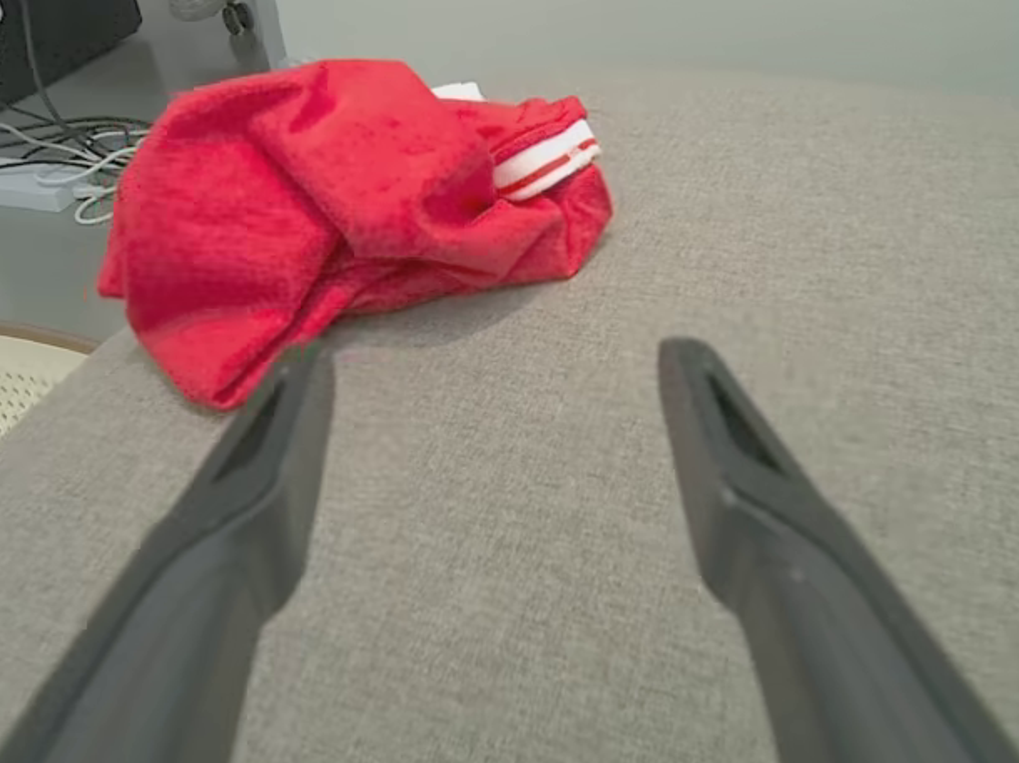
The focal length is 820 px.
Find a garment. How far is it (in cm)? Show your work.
Location: (346, 201)
Edge pixels: (291, 69), (385, 310)
Size in the image = √((385 - 291)² + (310 - 69)²) = 259 px
Physical size ≈ 8.7 cm
Distance from the camera = focal length × physical size / size in the image = 820 × 8.7 / 259 = 27.5 cm
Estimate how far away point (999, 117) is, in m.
0.393
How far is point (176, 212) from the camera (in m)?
0.262
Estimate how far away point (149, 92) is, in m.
1.521
